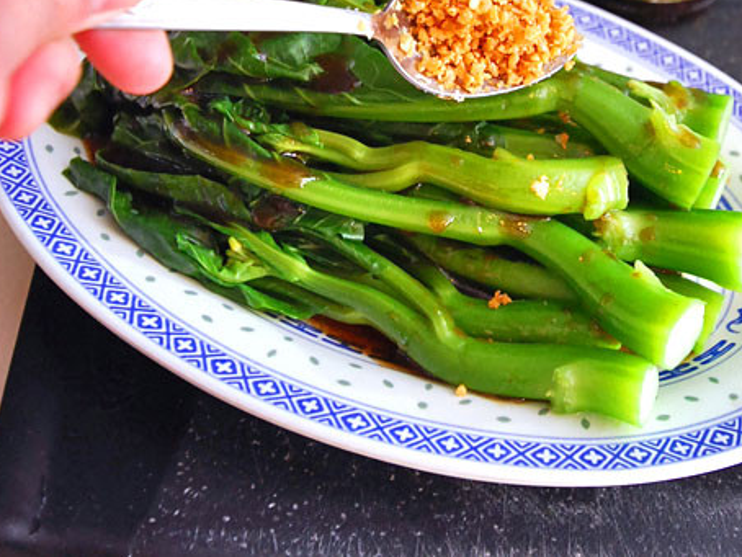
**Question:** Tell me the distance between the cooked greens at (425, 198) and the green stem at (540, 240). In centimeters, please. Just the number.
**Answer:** 3.3

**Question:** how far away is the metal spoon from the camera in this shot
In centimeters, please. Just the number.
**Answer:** 37.0

